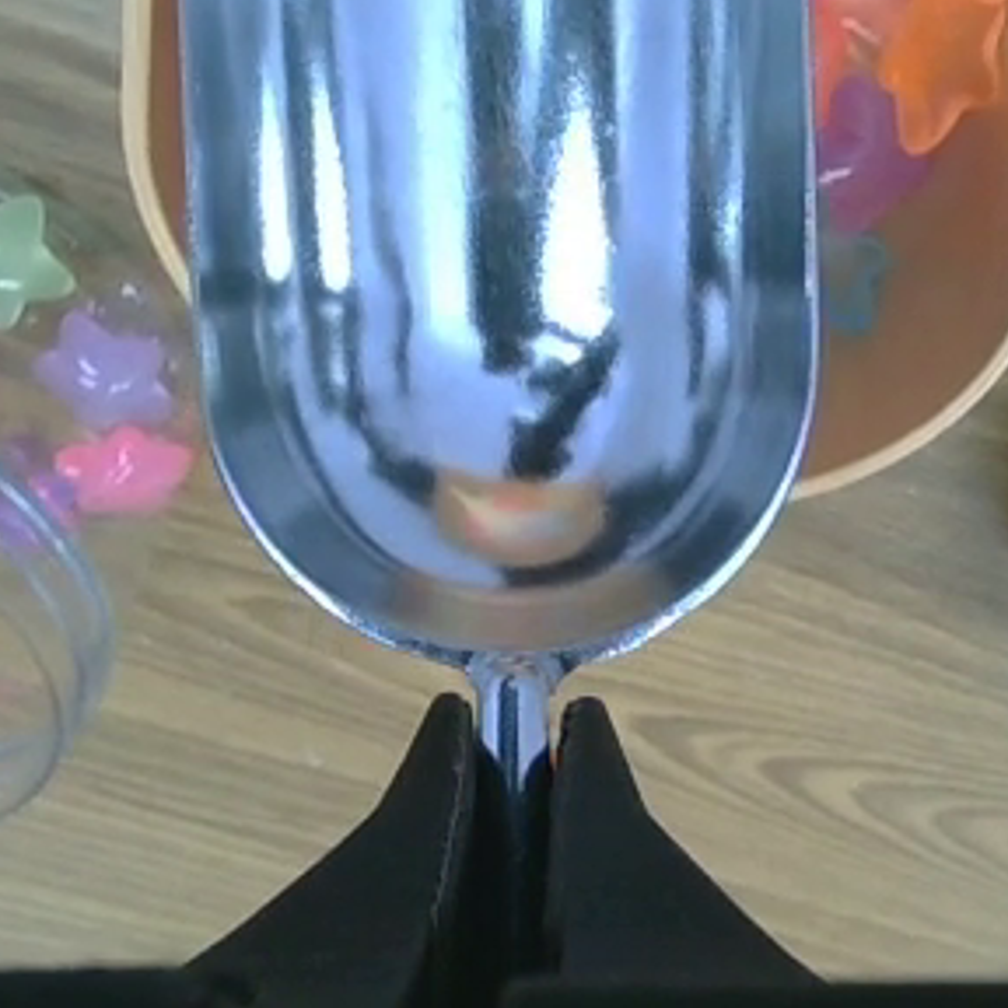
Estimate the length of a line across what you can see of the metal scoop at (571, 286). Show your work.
True size ≈ 4.6 cm
Opposite edges: (197, 296), (809, 281)
Size in the image = √((809 − 197)² + (296 − 281)²) = 612 px
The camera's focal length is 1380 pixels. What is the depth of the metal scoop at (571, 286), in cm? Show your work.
Distance = focal length × true size / size in the image = 1380 × 4.6 / 612 = 10.4 cm
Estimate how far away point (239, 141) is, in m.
0.099
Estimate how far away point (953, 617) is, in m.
0.252
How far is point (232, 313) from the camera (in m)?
0.104
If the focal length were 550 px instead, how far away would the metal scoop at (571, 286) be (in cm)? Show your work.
Distance = focal length × true size / size in the image = 550 × 4.6 / 612 = 4.1 cm
